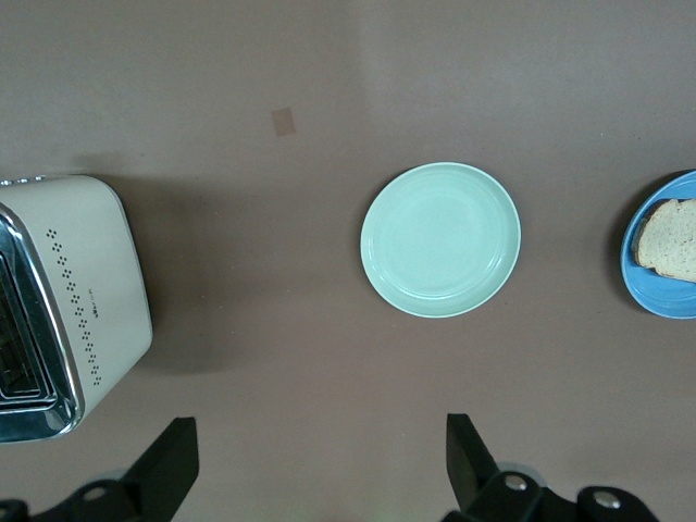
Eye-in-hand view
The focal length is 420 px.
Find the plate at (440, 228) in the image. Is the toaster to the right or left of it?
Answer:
left
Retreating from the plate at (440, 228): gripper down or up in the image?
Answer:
down
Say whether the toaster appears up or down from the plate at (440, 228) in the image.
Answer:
down
